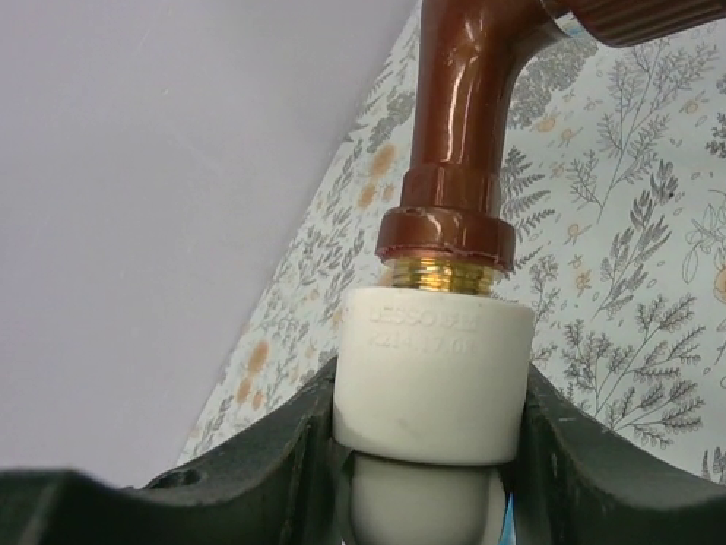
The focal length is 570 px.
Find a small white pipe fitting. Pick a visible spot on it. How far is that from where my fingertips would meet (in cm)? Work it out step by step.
Where the fingertips would meet: at (433, 372), depth: about 14.9 cm
Small white pipe fitting: at (430, 376), depth: about 9.9 cm
Ahead = object depth - fingertip depth = 9.9 - 14.9 = -5.0 cm
Right of the fingertips: about 0.0 cm
Down from the fingertips: about -0.6 cm
Distance = sqrt(ahead^2 + right^2 + down^2) = sqrt((-5.0)^2 + 0.0^2 + (-0.6)^2) = 5.0 cm
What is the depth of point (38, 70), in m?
0.526
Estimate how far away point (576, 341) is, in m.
0.362
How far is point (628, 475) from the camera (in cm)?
7.7
